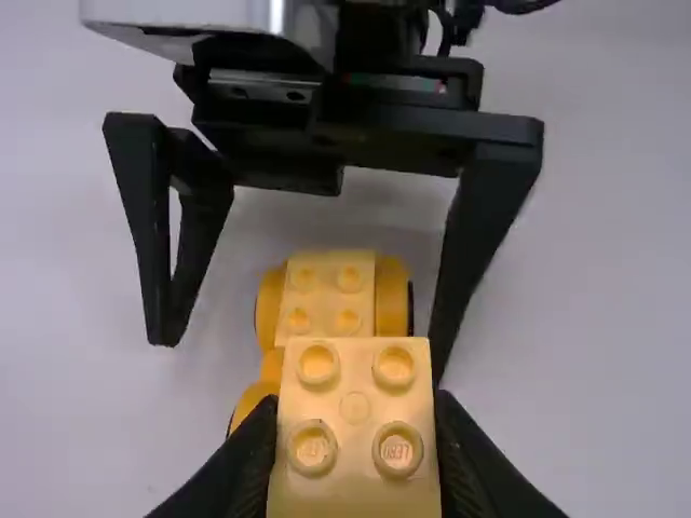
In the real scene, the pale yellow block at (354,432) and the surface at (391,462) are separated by 0.9 cm, point to point.
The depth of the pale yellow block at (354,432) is 8.3 cm.
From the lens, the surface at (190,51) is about 10.5 cm away.
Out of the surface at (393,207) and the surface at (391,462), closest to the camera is the surface at (391,462).
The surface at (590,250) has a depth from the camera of 19.2 cm.
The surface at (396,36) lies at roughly 12.7 cm from the camera.
